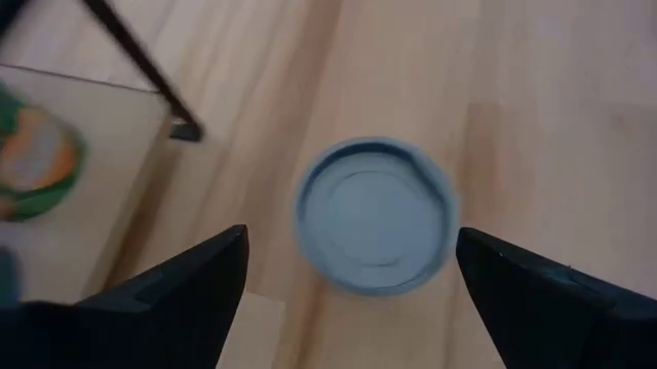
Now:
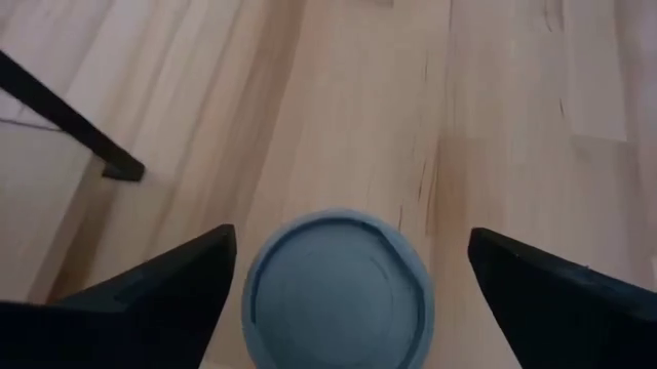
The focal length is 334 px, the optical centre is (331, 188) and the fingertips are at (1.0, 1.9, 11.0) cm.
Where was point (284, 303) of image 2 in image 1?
[326, 214]
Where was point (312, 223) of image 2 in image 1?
[352, 149]
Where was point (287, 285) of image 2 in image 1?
[329, 200]
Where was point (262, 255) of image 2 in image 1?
[307, 174]
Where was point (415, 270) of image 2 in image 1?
[442, 190]
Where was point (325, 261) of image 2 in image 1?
[360, 180]
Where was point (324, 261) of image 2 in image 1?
[359, 180]
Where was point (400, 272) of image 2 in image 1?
[429, 192]
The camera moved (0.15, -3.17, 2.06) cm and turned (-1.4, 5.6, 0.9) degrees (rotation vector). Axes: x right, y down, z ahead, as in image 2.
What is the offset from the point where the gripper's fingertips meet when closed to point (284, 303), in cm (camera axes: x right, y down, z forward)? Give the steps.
Same point in image 1: (326, 214)
Lens distortion: small
Without the rotation = (326, 214) rotated by (1.4, -5.6, -0.9) degrees = (294, 206)
Parallax in y = 206 - 303 = -97 px
Pixels from centre = 206 - 188 = 18 px
Depth = (focal length · move down - pixels from centre · move ahead) / parallax = (334 · (-3.17) - 18 · 2.06) / (-97) = (-1058.78 - 37.08) / (-97) = -1095.86 / (-97) = 11.3 cm
Right of the camera = (x - centre x) · depth / focal length = (284 - 331) · 11.3 / 334 = -1.6 cm
Down from the camera = (y - centre y) · depth / focal length = (303 - 188) · 11.3 / 334 = 3.9 cm
Offset = (right, down, depth) - fingertips = (-1.6, 3.9, 11.3) - (1.0, 1.9, 11.0) = (-2.6, 2.0, 0.3) cm
Between the fingers? no
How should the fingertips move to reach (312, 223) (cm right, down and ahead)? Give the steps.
Same point in image 1: (352, 149)
Lens distortion: small
Without the rotation = (352, 149) rotated by (1.4, -5.6, -0.9) degrees = (319, 141)
Parallax in y = 141 - 223 = -82 px
Pixels from centre = 141 - 188 = -47 px
Depth = (focal length · move down - pixels from centre · move ahead) / parallax = (334 · (-3.17) - (-47) · 2.06) / (-82) = (-1058.78 - (-96.82)) / (-82) = -961.96 / (-82) = 11.7 cm
Right of the camera = (x - centre x) · depth / focal length = (312 - 331) · 11.7 / 334 = -0.7 cm
Down from the camera = (y - centre y) · depth / focal length = (223 - 188) · 11.7 / 334 = 1.2 cm
Offset = (right, down, depth) - fingertips = (-0.7, 1.2, 11.7) - (1.0, 1.9, 11.0) = (-1.7, -0.7, 0.7) cm
Between the fingers? maybe
